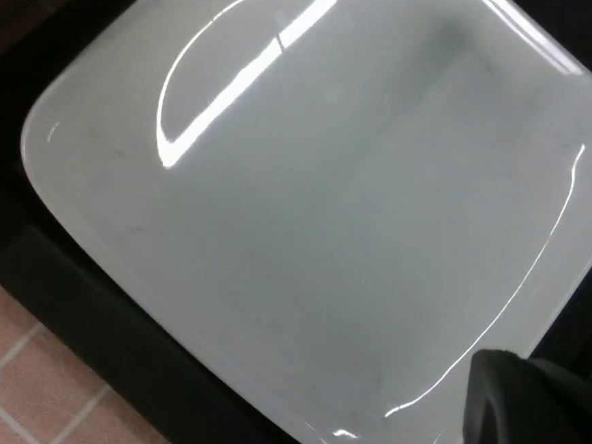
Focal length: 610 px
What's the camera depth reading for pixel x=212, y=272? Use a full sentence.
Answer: Pixel x=212, y=272 sits 272 millimetres from the camera.
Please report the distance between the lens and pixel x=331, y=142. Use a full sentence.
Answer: Judging by eye, pixel x=331, y=142 is 297 millimetres from the camera.
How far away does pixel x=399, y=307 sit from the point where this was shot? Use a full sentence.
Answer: Looking through the camera, pixel x=399, y=307 is about 289 millimetres away.
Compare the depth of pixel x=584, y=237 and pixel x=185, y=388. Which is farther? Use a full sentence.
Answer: Measured from the camera, the farther of pixel x=584, y=237 and pixel x=185, y=388 is pixel x=584, y=237.
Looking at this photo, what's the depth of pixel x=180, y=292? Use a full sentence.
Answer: The depth of pixel x=180, y=292 is 266 millimetres.
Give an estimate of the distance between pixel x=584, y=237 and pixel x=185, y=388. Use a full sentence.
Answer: Pixel x=584, y=237 and pixel x=185, y=388 sit about 204 millimetres from each other.
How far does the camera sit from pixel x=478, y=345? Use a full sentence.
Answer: From the lens, pixel x=478, y=345 is about 293 millimetres away.
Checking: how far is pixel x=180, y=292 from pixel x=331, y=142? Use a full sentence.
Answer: Taking depth into account, pixel x=180, y=292 and pixel x=331, y=142 are 101 millimetres apart.
